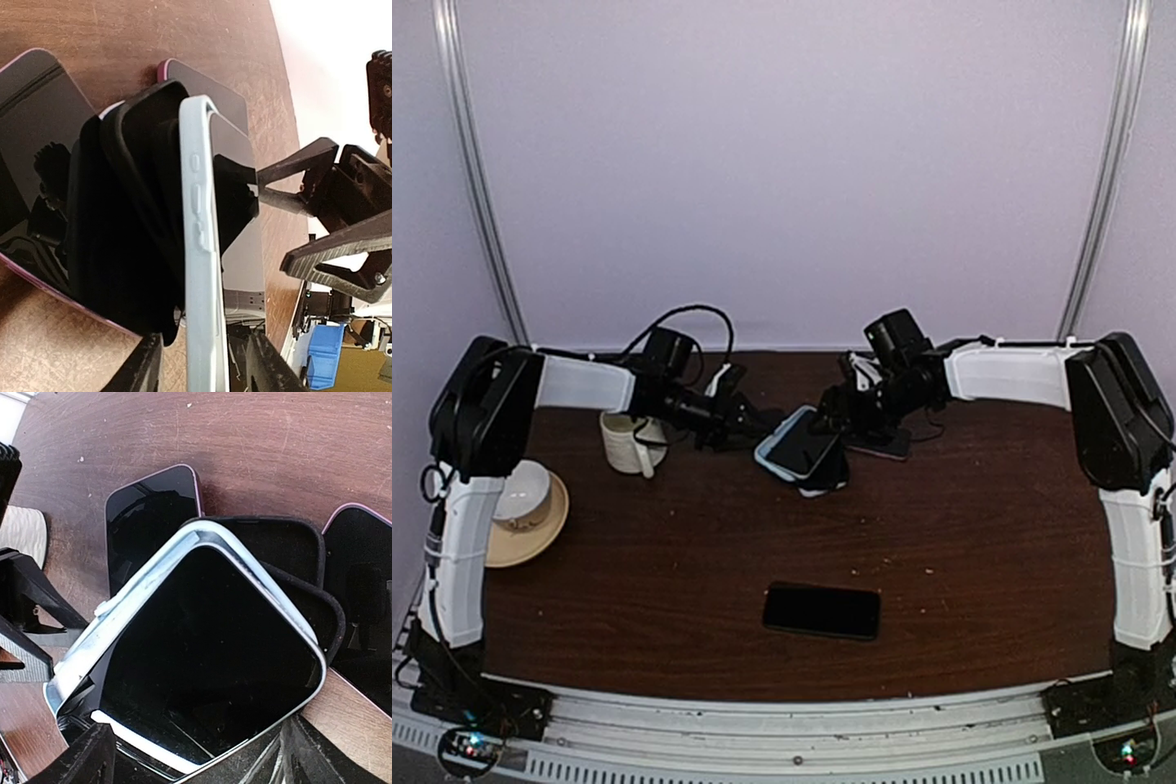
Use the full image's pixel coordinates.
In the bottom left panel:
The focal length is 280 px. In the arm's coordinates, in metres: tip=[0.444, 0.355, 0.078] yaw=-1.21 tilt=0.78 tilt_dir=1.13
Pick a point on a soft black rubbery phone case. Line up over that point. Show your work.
Soft black rubbery phone case: at (281, 544)
Where the gripper would land: (216, 723)
Error right in the picture ≈ 0.020 m
Error up in the picture ≈ 0.076 m
Picture right, in the arm's axes = (cos(yaw), sin(yaw)) = (cos(-1.21), sin(-1.21)) = (0.353, -0.936)
Picture up, in the arm's axes = (-sin(yaw), cos(yaw)) = (0.936, 0.353)
Move = error right · picture right + error up · picture up = 0.020 · (0.353, -0.936) + 0.076 · (0.936, 0.353) = (0.078, 0.008) m
Goal = tip + move = (0.444, 0.355) + (0.078, 0.008) = (0.522, 0.363) m
Length of the move = √(0.078² + 0.008²) = 0.078 m
Lined up before the move (within 0.02 m)? 0.078 ≥ 0.02, so no
